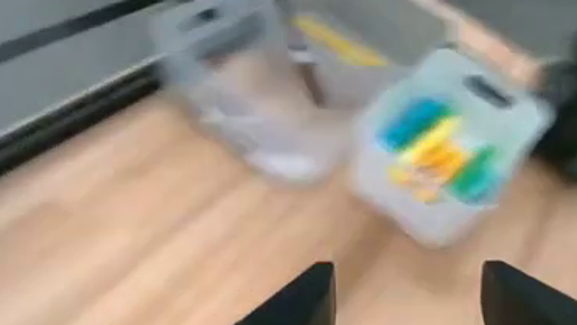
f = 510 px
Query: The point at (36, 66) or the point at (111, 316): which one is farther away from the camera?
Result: The point at (36, 66) is deeper.
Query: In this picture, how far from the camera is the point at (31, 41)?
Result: Around 1770 millimeters.
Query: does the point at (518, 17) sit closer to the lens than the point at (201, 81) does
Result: no
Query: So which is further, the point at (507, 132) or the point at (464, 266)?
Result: Looks like the point at (507, 132).
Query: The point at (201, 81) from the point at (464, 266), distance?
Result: About 294 millimeters, straight-line.
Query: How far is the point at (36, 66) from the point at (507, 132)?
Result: Estimated: 1566 millimeters.
